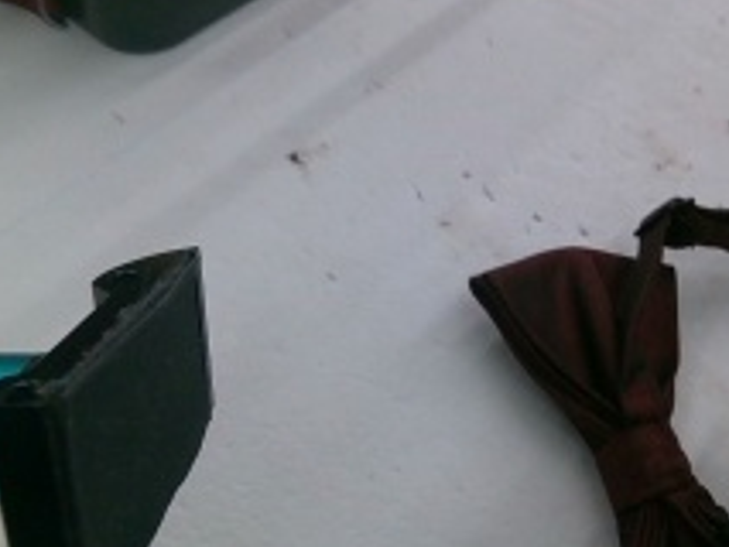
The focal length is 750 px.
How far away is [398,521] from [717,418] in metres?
0.09

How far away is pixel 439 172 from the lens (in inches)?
8.91

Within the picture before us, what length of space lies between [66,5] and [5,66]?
0.094ft

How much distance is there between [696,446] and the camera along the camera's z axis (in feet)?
0.59

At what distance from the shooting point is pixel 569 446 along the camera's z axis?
18.0 centimetres

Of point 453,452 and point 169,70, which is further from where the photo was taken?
point 169,70

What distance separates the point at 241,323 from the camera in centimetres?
19.7

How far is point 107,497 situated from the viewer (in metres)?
0.07

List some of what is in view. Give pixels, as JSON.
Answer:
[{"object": "maroon bow tie", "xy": [648, 446]}]

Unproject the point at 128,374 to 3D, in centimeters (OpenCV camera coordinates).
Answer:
(-2.4, 1.0, 7.9)

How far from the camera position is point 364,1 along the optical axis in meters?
0.27

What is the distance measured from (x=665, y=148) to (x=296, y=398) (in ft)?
0.47

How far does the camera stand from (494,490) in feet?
0.57

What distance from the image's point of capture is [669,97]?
0.25 m

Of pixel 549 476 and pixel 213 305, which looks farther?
pixel 213 305

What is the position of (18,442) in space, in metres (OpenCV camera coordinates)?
(-0.030, 0.015, 0.067)

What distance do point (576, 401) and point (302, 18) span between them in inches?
6.58

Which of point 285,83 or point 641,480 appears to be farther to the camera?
point 285,83
